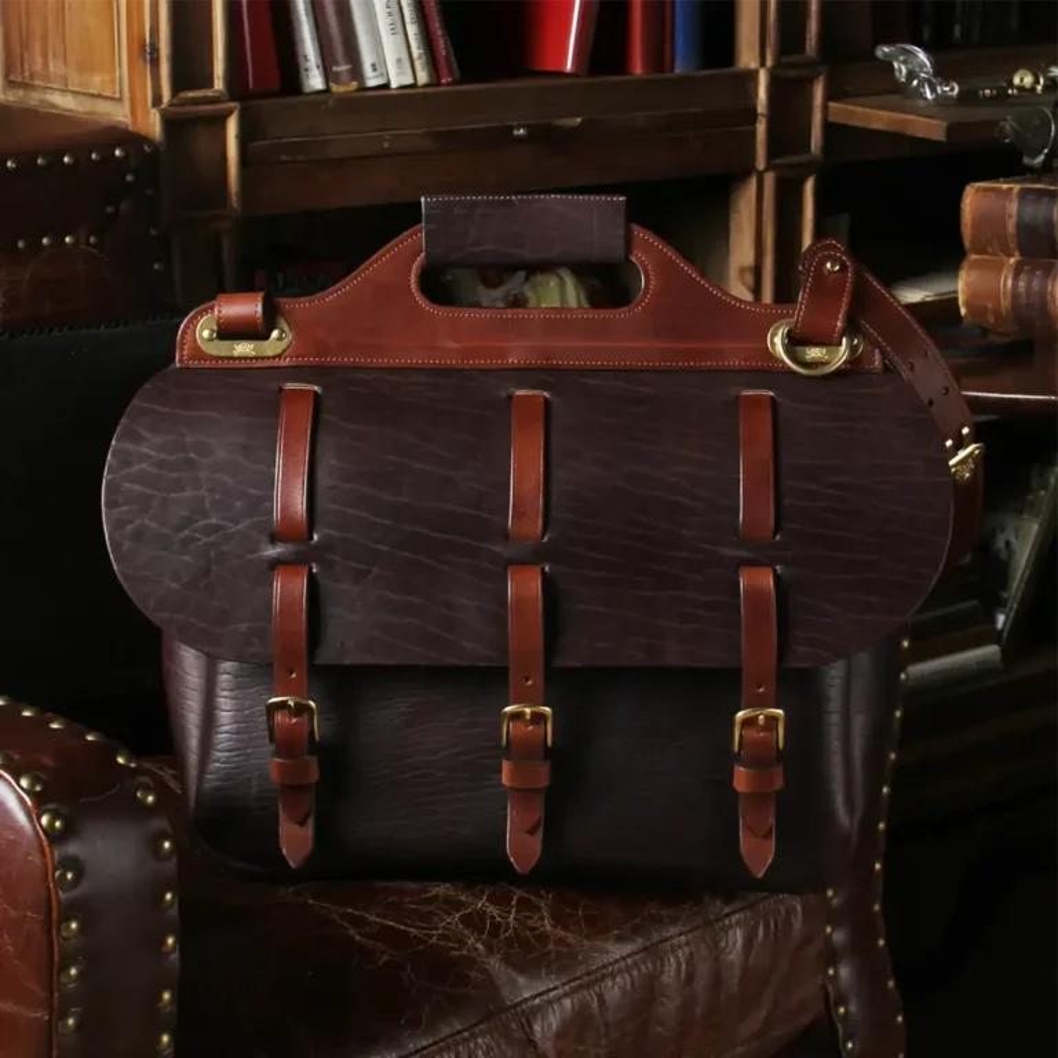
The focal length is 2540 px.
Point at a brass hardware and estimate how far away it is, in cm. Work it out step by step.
Position in the image: (812, 353)
Edge pixels: (768, 345), (856, 357)
Apparent size = sqrt((856 - 768)**2 + (357 - 345)**2) = 89 px
Real size ~ 5.0 cm
Distance from the camera = focal length * real size / apparent size = 2540 * 5.0 / 89 = 142.7 cm
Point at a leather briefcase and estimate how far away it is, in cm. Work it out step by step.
Position in the image: (544, 561)
Edge pixels: (124, 582), (971, 540)
Apparent size = sqrt((971 - 124)**2 + (582 - 540)**2) = 848 px
Real size ~ 47.1 cm
Distance from the camera = focal length * real size / apparent size = 2540 * 47.1 / 848 = 141.1 cm
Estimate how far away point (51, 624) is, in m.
1.64
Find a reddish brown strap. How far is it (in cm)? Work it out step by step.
Position in the image: (294, 634)
Edge pixels: (294, 386), (294, 865)
Apparent size = 865 - 386 = 479 px
Real size ~ 26.3 cm
Distance from the camera = focal length * real size / apparent size = 2540 * 26.3 / 479 = 139.5 cm
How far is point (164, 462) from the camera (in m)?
1.41
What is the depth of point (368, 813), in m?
1.42
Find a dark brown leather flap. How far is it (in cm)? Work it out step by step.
Position in the image: (599, 513)
Edge pixels: (110, 513), (951, 513)
Apparent size = 951 - 110 = 841 px
Real size ~ 46.2 cm
Distance from the camera = focal length * real size / apparent size = 2540 * 46.2 / 841 = 139.5 cm
